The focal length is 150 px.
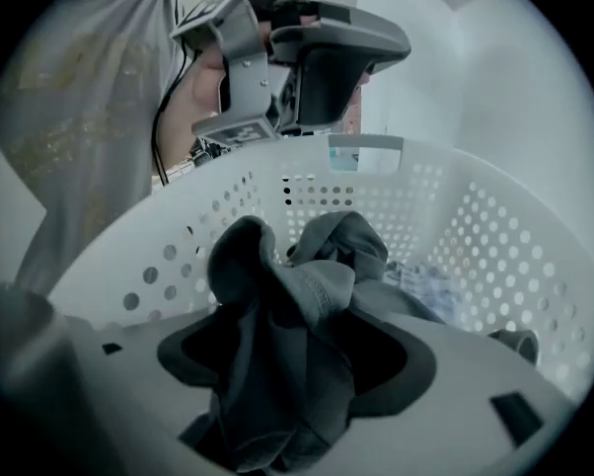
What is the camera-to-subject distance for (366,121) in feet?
1.435

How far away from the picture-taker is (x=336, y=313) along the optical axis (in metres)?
0.091

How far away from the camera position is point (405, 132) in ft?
0.836

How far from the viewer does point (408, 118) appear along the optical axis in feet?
0.761
